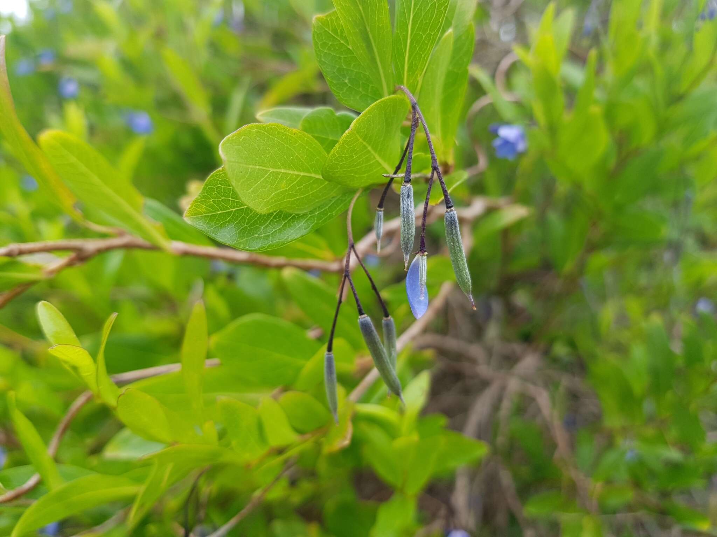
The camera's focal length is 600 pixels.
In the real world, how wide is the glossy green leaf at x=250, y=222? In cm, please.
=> 1.9 cm.
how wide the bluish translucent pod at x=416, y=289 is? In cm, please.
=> 0.4 cm.
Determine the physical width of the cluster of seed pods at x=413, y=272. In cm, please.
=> 2.7 cm.
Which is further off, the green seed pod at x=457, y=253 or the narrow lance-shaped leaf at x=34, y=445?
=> The narrow lance-shaped leaf.
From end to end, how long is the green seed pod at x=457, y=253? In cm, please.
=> 2.0 cm.
